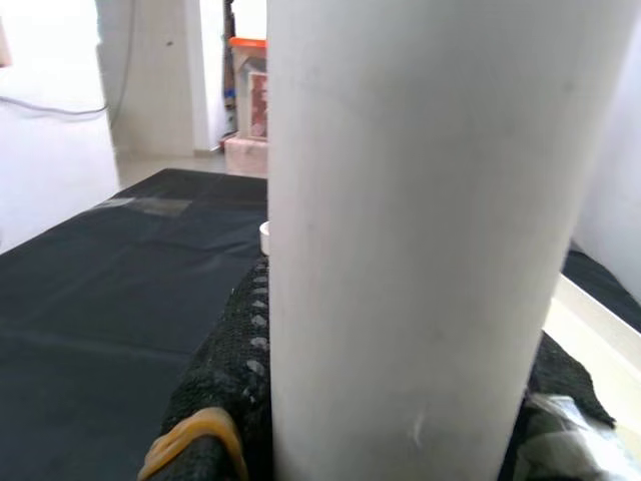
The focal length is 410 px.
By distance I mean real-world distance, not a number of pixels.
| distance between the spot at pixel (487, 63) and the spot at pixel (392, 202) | 18 millimeters. |
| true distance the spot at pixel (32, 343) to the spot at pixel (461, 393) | 432 millimeters. |
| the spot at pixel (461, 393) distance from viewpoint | 56 millimeters. |
